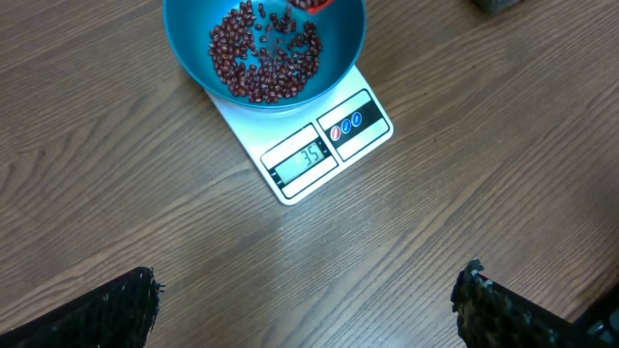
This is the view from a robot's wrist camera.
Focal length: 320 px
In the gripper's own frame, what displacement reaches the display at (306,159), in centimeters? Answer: 0.5 cm left, 6.0 cm down, 23.7 cm forward
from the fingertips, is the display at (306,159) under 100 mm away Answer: nope
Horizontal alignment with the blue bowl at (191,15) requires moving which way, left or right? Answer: left
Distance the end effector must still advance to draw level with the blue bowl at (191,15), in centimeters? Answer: ~24.9 cm
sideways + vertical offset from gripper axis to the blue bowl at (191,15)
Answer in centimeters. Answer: 10.9 cm left, 7.7 cm up
